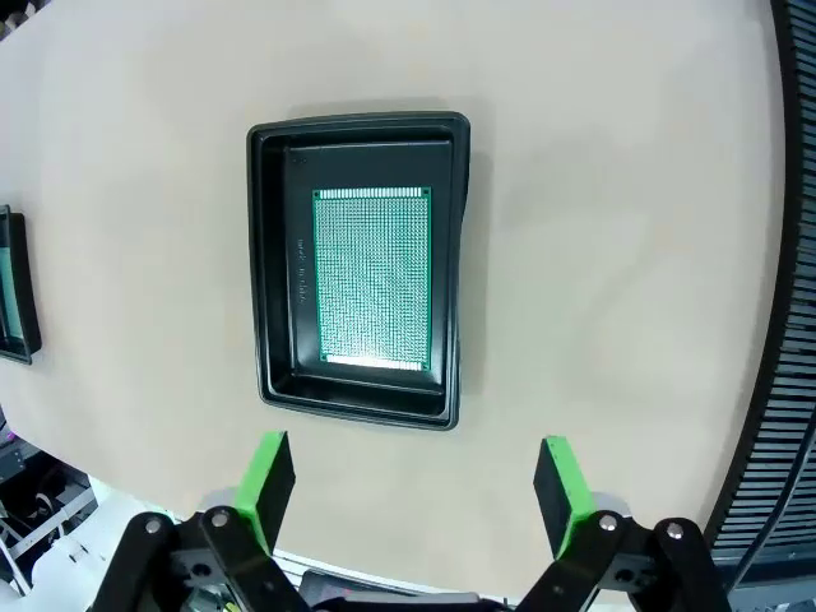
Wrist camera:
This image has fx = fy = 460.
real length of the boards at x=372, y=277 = 11.9 centimeters
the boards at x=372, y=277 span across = 7.8 centimeters
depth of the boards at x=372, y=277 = 29.5 centimeters
